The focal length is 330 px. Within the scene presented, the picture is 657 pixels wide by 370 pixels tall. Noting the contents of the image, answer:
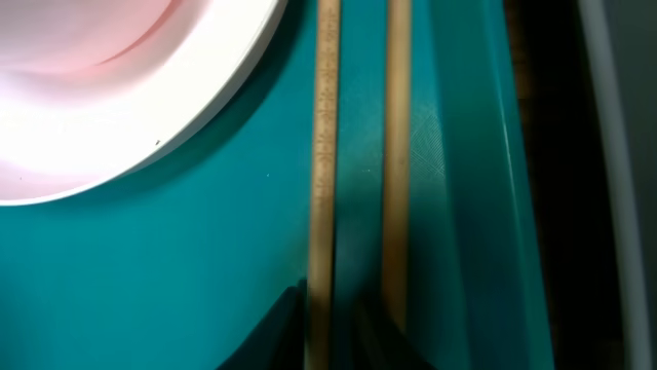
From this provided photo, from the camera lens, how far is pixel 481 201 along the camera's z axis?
89 millimetres

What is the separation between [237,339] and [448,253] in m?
0.071

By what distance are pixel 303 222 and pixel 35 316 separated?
10.7 centimetres

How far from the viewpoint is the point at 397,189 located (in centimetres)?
10.0

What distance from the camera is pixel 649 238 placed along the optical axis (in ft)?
0.284

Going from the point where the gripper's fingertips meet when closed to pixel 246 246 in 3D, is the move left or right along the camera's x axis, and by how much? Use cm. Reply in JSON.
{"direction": "left", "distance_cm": 2.5}

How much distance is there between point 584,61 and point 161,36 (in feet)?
0.434

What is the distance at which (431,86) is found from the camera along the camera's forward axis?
10.2cm

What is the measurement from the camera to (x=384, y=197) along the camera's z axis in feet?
0.330

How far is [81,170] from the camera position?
0.112 metres

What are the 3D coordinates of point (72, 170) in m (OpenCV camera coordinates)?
(-0.087, -0.005, 0.113)

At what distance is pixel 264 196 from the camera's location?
10.9 centimetres

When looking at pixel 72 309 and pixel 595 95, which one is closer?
pixel 595 95

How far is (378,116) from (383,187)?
0.022 meters

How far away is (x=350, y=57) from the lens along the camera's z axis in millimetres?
107

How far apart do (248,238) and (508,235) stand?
7.5 centimetres

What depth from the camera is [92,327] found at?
11.6 cm

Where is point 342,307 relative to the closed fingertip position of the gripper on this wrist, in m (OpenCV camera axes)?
(0.005, 0.002, 0.004)

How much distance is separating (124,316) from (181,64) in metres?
0.089

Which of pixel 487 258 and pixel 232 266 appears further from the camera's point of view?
pixel 232 266

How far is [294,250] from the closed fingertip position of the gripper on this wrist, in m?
0.020

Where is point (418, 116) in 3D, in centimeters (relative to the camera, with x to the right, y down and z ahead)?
(2.8, -2.0, 10.2)

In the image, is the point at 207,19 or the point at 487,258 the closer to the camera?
the point at 487,258

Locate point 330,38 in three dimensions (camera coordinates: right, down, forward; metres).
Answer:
(0.001, -0.047, 0.108)

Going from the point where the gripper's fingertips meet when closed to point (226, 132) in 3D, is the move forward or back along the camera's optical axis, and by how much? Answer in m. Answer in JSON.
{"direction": "forward", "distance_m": 0.019}
